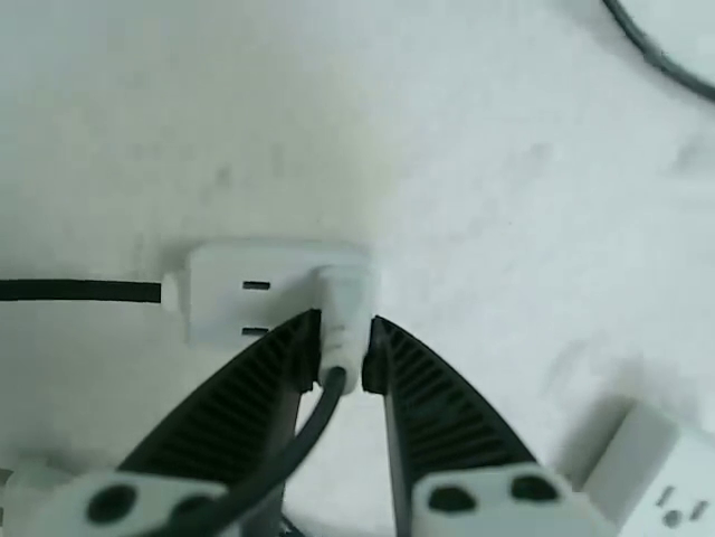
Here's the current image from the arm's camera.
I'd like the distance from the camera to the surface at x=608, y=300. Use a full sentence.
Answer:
From the lens, the surface at x=608, y=300 is about 15.4 cm away.
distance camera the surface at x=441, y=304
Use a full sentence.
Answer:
The surface at x=441, y=304 sits 15.5 cm from the camera.
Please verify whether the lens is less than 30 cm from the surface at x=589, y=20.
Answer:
yes
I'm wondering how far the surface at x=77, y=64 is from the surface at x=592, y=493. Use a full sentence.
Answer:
The real-world distance between the surface at x=592, y=493 and the surface at x=77, y=64 is approximately 20.2 cm.
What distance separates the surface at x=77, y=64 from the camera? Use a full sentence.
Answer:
The distance from the camera to the surface at x=77, y=64 is 14.7 cm.
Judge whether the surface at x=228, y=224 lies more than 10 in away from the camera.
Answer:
no
